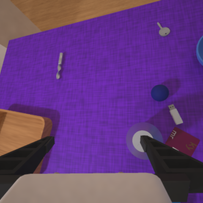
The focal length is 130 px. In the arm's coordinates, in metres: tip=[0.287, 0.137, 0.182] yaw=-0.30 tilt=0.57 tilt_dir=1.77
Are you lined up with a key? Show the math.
Key: at (163, 31)
Where the gripper would land: (128, 137)
Offset right in the picture ~ 0.113 m
Offset up in the picture ~ 0.284 m
Picture right, in the arm's axes = (cos(yaw), sin(yaw)) = (cos(-0.30), sin(-0.30)) = (0.955, -0.296)
Picture up, in the arm's axes = (-sin(yaw), cos(yaw)) = (0.296, 0.955)
Move = offset right * picture right + offset up * picture up = 0.113 * (0.955, -0.296) + 0.284 * (0.296, 0.955) = (0.192, 0.238) m
New position = tip + move = (0.287, 0.137) + (0.192, 0.238) = (0.479, 0.375) m
Distance to move = sqrt(0.192**2 + 0.238**2) = 0.306 m
Lined up (within 0.02 m)? 0.306 >= 0.02, so no
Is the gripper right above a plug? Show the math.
Plug: at (175, 114)
Where the gripper would land: (128, 137)
Offset right in the picture ~ 0.110 m
Offset up in the picture ~ 0.049 m
Picture right, in the arm's axes = (cos(yaw), sin(yaw)) = (cos(-0.30), sin(-0.30)) = (0.955, -0.296)
Picture up, in the arm's axes = (-sin(yaw), cos(yaw)) = (0.296, 0.955)
Move = offset right * picture right + offset up * picture up = 0.110 * (0.955, -0.296) + 0.049 * (0.296, 0.955) = (0.120, 0.014) m
New position = tip + move = (0.287, 0.137) + (0.120, 0.014) = (0.407, 0.151) m
Distance to move = sqrt(0.120**2 + 0.014**2) = 0.121 m
Lined up (within 0.02 m)? 0.121 >= 0.02, so no
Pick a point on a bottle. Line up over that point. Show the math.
Bottle: at (137, 138)
Where the gripper would land: (128, 137)
Offset right in the picture ~ 0.032 m
Offset up in the picture ~ -0.001 m
Picture right, in the arm's axes = (cos(yaw), sin(yaw)) = (cos(-0.30), sin(-0.30)) = (0.955, -0.296)
Picture up, in the arm's axes = (-sin(yaw), cos(yaw)) = (0.296, 0.955)
Move = offset right * picture right + offset up * picture up = 0.032 * (0.955, -0.296) + (-0.001) * (0.296, 0.955) = (0.030, -0.010) m
New position = tip + move = (0.287, 0.137) + (0.030, -0.010) = (0.317, 0.127) m
Distance to move = sqrt(0.030**2 + (-0.010)**2) = 0.032 m
Already lined up (within 0.02 m)? 0.032 >= 0.02, so no
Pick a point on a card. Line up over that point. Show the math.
Card: at (182, 141)
Where the gripper would land: (128, 137)
Offset right in the picture ~ 0.117 m
Offset up in the picture ~ -0.010 m
Picture right, in the arm's axes = (cos(yaw), sin(yaw)) = (cos(-0.30), sin(-0.30)) = (0.955, -0.296)
Picture up, in the arm's axes = (-sin(yaw), cos(yaw)) = (0.296, 0.955)
Move = offset right * picture right + offset up * picture up = 0.117 * (0.955, -0.296) + (-0.010) * (0.296, 0.955) = (0.109, -0.044) m
New position = tip + move = (0.287, 0.137) + (0.109, -0.044) = (0.396, 0.093) m
Distance to move = sqrt(0.109**2 + (-0.044)**2) = 0.118 m
Already lined up (within 0.02 m)? 0.118 >= 0.02, so no
